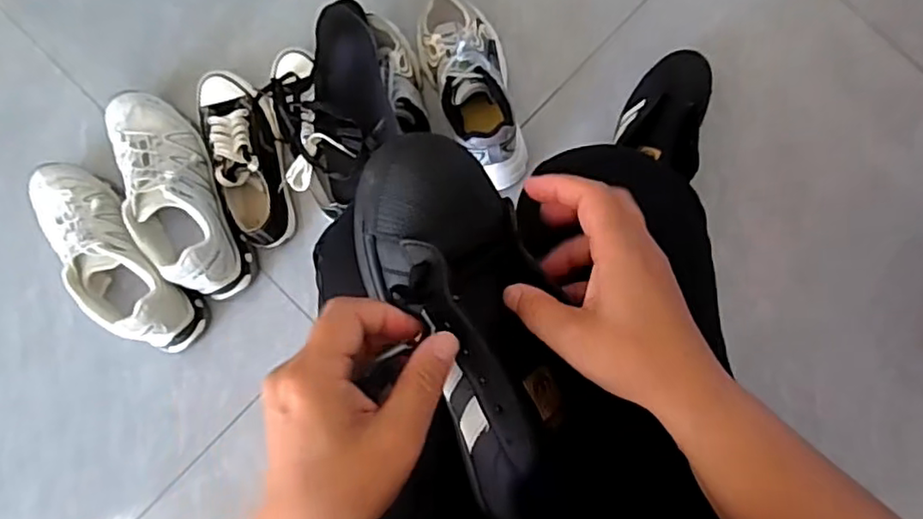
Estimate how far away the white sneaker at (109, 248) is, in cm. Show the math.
Edges: (35, 170), (182, 351)
True span across the view ≈ 29.4 cm
Apparent span = √((182 - 35)² + (351 - 170)²) = 233 px
Focal length ≈ 610 px
Distance = focal length × true span / apparent span = 610 × 29.4 / 233 = 77.0 cm
